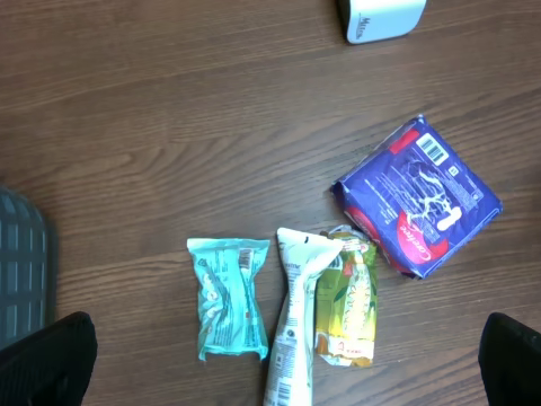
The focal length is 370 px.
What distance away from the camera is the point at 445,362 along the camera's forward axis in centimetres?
38.8

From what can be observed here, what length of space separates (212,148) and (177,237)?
0.363 feet

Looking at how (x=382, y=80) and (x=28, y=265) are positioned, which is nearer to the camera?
(x=28, y=265)

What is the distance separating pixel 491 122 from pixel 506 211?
0.110 m

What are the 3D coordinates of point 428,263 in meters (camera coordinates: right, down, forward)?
(0.154, 0.059, 0.351)

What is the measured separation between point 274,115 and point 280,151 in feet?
0.149

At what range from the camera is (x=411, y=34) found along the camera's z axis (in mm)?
456

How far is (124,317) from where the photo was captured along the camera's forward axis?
40.2 centimetres

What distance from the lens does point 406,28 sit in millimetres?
441

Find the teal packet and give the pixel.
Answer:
(229, 299)

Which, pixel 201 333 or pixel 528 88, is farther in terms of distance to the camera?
pixel 528 88

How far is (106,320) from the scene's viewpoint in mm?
402

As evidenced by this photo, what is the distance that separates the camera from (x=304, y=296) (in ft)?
1.157

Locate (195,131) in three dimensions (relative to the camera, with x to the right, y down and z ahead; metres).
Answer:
(-0.089, -0.085, 0.437)

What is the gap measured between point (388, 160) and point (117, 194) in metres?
0.302

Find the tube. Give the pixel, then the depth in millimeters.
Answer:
[296,316], 345 millimeters

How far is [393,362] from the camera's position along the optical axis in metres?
0.389

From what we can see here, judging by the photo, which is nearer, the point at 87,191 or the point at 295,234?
the point at 295,234

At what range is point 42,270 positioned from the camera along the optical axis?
362 mm
